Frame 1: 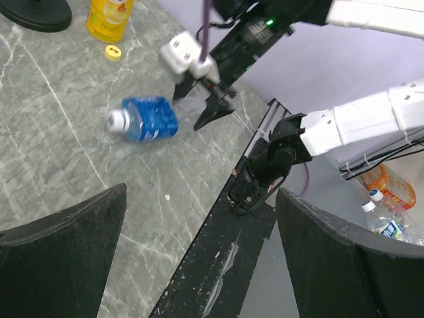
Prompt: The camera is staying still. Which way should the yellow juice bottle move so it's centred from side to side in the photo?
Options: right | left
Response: right

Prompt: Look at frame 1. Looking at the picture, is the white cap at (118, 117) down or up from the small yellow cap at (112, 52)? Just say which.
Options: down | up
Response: down

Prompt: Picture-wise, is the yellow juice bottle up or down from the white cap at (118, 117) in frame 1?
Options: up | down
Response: up

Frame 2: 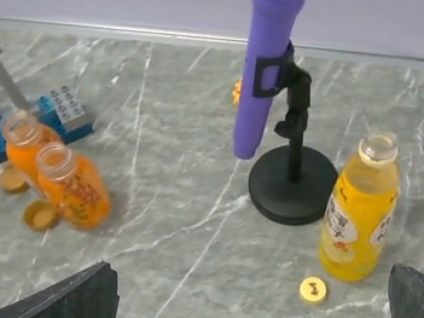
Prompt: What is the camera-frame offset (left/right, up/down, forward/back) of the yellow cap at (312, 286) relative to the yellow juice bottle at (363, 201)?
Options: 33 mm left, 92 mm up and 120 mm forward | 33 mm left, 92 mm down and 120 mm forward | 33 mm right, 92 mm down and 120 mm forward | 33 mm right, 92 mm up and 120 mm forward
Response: 33 mm left, 92 mm down and 120 mm forward

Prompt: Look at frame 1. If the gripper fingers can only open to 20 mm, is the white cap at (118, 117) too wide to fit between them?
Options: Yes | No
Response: Yes

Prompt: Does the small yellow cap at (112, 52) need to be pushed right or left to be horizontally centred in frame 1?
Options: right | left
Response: right

